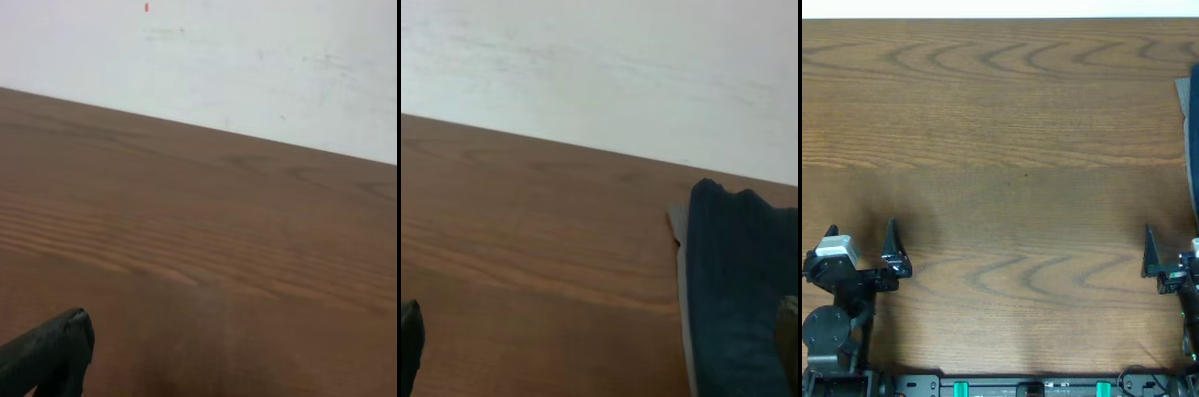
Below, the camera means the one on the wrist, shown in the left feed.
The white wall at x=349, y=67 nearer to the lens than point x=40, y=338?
no
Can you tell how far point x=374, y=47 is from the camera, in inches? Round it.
~19 inches
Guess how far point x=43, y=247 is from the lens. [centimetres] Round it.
~35 centimetres
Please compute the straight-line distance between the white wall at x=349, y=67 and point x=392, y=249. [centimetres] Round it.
~29 centimetres
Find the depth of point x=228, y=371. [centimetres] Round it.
~26 centimetres
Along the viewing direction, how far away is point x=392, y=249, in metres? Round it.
~0.38 metres
